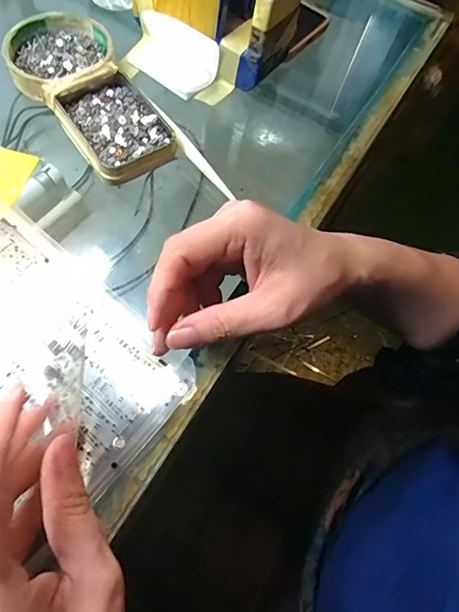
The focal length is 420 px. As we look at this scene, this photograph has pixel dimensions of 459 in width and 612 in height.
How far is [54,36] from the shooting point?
336mm

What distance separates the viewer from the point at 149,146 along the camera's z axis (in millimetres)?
300

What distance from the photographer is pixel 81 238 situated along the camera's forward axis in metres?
0.476

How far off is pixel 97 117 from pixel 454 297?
0.282 metres

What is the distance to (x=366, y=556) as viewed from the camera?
35.4 cm

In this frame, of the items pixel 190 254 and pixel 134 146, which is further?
pixel 134 146

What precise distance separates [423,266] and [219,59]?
222 millimetres

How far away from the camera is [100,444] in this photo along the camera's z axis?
0.716 ft

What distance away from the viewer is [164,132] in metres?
0.304

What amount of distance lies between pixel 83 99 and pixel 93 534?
0.298 m

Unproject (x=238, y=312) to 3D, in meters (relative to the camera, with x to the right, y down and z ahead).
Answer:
(0.004, 0.003, 0.219)

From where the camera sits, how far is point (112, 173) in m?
0.280

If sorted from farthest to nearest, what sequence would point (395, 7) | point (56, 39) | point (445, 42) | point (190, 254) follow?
point (445, 42), point (395, 7), point (56, 39), point (190, 254)

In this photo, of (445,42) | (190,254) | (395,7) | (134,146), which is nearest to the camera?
(190,254)

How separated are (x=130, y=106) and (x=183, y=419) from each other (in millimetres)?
234

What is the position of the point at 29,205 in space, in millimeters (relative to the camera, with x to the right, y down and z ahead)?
(-204, -103, 408)

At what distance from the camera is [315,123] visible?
0.584 metres

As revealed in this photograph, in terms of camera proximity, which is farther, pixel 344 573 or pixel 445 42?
pixel 445 42

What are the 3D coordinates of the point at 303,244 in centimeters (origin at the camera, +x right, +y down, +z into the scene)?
(3.8, -3.3, 22.7)

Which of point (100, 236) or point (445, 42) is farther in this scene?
point (445, 42)

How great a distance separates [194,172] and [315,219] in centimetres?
26.7

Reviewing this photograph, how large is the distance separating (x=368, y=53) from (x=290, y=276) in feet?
1.387

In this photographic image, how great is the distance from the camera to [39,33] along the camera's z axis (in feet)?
1.090
